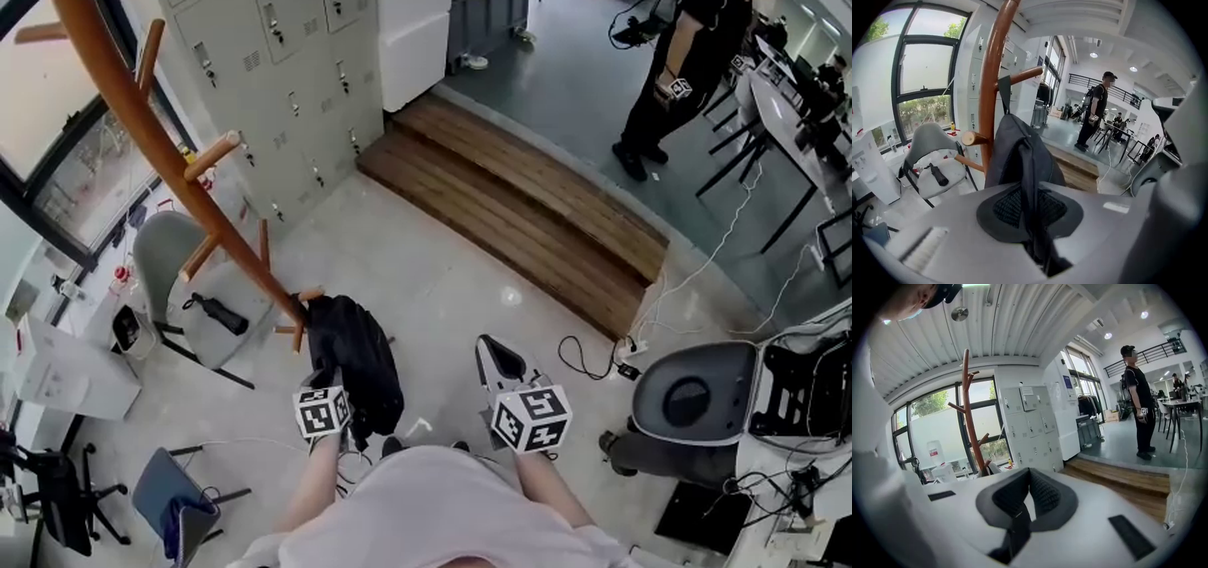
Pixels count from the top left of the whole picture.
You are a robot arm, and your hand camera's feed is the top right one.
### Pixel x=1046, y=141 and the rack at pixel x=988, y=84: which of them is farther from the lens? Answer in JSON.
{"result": "pixel x=1046, y=141"}

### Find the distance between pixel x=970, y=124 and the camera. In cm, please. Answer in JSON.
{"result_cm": 88.4}

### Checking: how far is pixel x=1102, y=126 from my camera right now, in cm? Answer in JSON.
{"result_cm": 204.1}

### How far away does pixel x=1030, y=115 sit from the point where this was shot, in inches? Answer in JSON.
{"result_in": 73.7}

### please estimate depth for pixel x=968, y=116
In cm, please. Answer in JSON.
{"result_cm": 83.4}

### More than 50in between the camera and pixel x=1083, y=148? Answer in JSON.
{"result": true}

